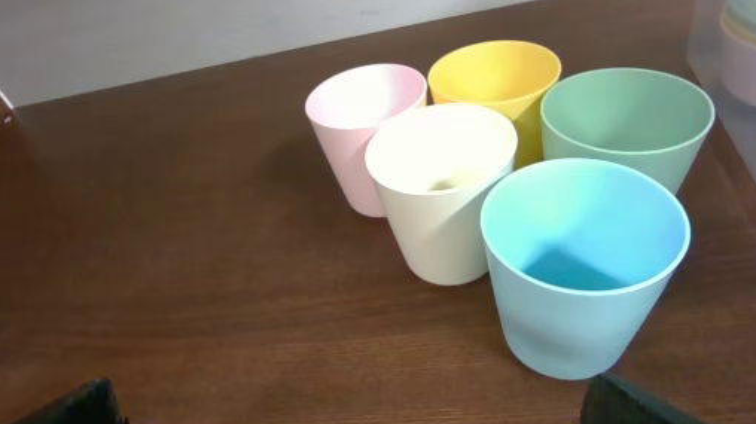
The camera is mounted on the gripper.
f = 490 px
Operator: Measure the sideways offset of the container at pixel 740,61 from the jaws. Measure in metres. Just the number. Use signs: + is right.
Robot: 0.239
Operator: How much approach distance remains between the fingertips and the container at pixel 740,61 (metres)? Just the number.
Robot: 0.246
Operator: What is the vertical displacement of the container at pixel 740,61 from the gripper axis in the gripper's frame (metres)? Just the number. Positive means up.
Robot: 0.036
